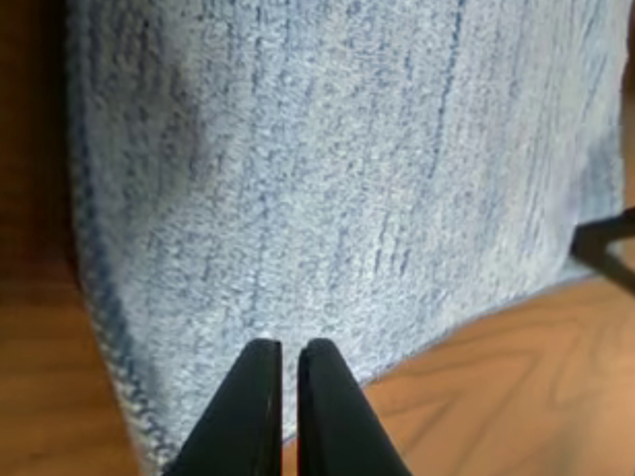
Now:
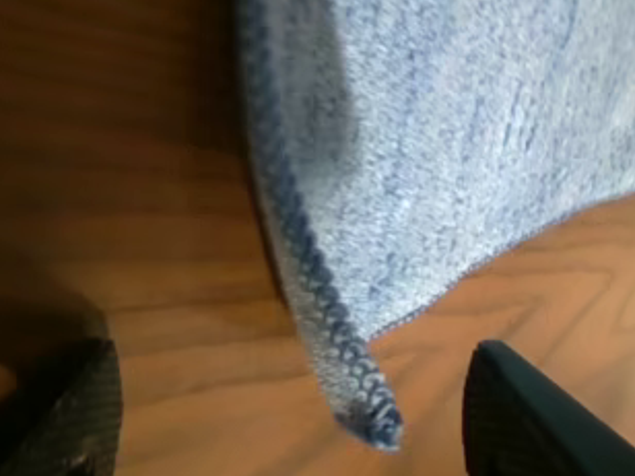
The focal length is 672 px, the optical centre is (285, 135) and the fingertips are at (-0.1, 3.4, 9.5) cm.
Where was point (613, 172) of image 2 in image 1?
[490, 288]
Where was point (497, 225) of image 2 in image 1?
[375, 348]
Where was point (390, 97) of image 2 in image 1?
[243, 236]
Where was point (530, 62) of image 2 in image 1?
[396, 193]
